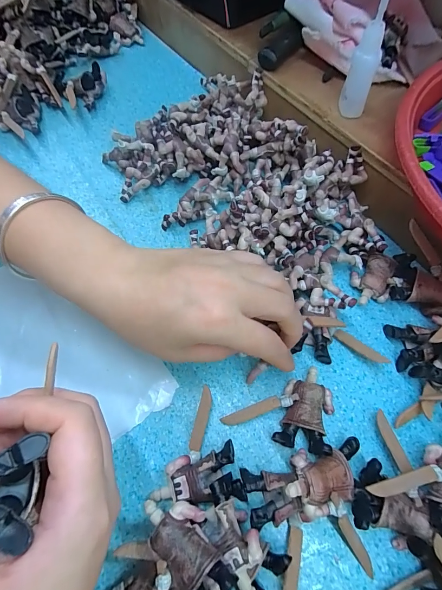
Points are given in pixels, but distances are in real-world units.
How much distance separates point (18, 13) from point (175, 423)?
0.507 m

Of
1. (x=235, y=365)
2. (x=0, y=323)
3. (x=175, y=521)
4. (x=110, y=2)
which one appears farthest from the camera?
(x=110, y=2)

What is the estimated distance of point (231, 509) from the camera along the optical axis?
0.595 ft

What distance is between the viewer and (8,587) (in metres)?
0.107

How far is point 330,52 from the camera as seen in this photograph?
12.68 inches

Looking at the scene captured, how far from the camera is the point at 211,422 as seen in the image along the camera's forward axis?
23.6 cm

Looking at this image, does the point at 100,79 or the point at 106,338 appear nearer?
the point at 106,338

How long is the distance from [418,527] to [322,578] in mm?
66

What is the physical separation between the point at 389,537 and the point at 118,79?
1.891 ft

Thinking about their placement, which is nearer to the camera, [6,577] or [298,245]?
[6,577]

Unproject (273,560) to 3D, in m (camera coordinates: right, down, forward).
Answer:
(0.032, 0.158, 0.183)

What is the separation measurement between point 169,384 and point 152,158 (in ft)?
0.764

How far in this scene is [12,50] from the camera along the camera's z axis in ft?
1.257

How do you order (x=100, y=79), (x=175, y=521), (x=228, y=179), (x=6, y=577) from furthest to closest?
(x=100, y=79), (x=228, y=179), (x=175, y=521), (x=6, y=577)

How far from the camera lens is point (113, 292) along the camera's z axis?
7.46 inches

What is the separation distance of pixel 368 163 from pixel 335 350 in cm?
17.2

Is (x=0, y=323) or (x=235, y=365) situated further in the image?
(x=0, y=323)

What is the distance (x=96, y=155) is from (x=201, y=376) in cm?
28.9

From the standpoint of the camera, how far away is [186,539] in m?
0.164

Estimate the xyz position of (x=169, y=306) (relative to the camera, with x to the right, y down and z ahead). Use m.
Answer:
(-0.030, 0.007, 0.185)

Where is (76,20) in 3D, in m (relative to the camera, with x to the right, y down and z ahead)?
(-0.203, -0.386, 0.467)

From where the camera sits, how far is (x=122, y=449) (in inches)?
9.10

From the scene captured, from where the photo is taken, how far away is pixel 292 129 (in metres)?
0.297
